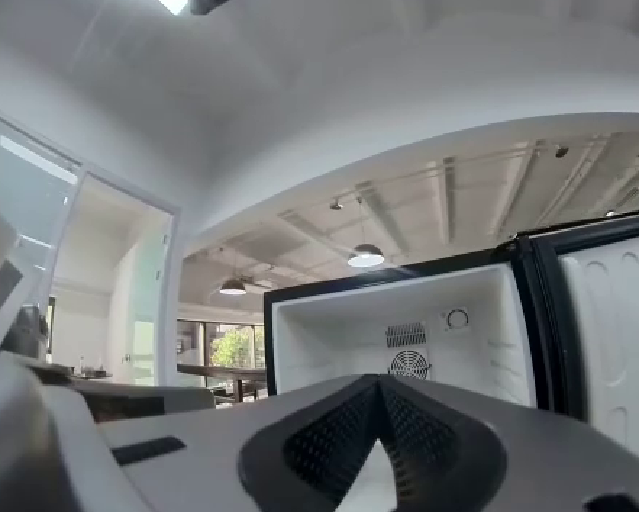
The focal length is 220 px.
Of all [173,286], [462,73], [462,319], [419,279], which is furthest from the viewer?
[173,286]

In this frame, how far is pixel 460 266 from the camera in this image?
0.237m

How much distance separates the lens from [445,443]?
50 millimetres

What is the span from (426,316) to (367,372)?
18.4 centimetres

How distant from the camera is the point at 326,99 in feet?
5.411

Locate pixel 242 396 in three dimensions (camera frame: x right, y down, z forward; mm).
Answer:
(-564, 934, 1359)

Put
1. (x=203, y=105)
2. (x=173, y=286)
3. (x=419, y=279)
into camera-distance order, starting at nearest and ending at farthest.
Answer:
(x=419, y=279), (x=173, y=286), (x=203, y=105)

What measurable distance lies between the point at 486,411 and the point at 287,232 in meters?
4.475

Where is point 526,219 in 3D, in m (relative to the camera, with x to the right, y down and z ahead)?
(4.375, -0.877, 3.367)

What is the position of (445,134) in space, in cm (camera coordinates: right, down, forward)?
(64.6, -68.2, 97.7)

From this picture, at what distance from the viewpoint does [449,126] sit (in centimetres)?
97.6

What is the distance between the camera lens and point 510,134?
2.784ft

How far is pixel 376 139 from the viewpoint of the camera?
1.220 metres

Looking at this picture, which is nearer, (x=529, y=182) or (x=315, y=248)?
(x=529, y=182)

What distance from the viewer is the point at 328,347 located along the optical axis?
0.468 metres

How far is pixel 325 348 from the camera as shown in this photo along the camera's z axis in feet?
1.494

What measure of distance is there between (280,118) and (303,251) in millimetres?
3384

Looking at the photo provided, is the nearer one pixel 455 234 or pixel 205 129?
pixel 205 129

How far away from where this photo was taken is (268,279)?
5.257 m

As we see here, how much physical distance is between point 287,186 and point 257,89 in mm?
1495

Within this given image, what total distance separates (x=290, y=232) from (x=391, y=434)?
4.431 m

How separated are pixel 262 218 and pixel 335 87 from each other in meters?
1.260

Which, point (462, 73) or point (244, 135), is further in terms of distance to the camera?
point (244, 135)
